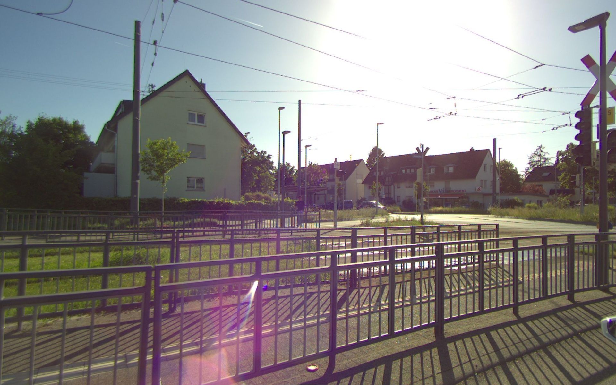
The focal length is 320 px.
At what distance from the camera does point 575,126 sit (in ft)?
25.6

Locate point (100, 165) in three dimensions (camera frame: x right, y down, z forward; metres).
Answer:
(-16.45, -2.20, 24.81)

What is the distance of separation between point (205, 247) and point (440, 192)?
55.4 metres

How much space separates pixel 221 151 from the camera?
2898cm

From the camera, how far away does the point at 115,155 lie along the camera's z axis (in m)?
23.9

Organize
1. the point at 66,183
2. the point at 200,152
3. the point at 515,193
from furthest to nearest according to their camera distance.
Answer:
the point at 515,193 > the point at 200,152 > the point at 66,183

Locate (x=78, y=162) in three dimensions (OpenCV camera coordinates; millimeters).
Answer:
(-24474, -3260, 33387)

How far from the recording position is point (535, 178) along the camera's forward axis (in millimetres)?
78074

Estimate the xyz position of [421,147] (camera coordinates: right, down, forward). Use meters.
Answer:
(6.77, -2.80, 19.30)

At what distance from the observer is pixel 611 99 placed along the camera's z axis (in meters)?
7.36

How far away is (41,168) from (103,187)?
6.08 meters

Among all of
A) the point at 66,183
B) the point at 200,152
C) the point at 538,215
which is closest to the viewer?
the point at 66,183

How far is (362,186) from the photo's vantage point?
74.4 meters

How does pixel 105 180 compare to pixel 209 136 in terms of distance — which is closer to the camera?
pixel 105 180

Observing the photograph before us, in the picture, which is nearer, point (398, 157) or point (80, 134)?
point (80, 134)

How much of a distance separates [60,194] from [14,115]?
5.00 metres

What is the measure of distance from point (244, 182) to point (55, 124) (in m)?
24.3

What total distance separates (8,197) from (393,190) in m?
60.9

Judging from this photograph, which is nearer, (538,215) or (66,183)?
(66,183)

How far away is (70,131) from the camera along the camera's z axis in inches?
1323

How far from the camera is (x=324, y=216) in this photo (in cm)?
2407

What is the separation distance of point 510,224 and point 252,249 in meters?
16.7

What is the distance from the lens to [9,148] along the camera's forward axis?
662 inches
